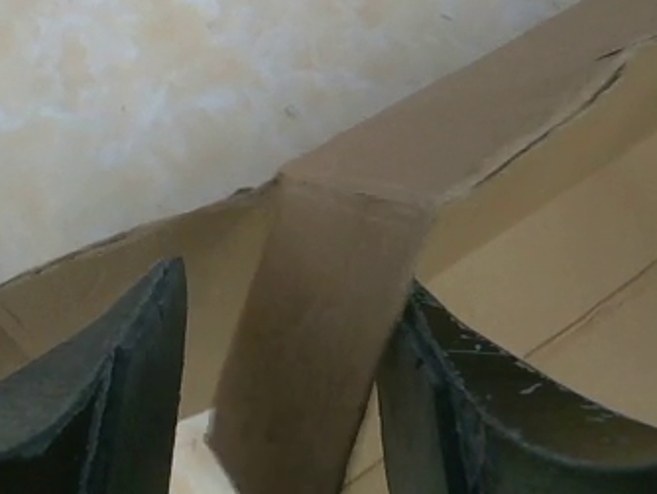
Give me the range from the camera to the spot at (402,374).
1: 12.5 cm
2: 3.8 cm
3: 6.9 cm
1
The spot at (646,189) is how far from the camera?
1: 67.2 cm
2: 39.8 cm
2
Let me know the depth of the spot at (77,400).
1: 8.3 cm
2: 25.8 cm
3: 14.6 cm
1
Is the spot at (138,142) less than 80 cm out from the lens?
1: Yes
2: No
1
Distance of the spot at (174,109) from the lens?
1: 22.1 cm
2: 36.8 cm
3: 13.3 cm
2
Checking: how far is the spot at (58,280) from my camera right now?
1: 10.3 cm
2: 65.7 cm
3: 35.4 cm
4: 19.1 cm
4
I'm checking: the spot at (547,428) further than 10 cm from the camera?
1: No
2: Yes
1
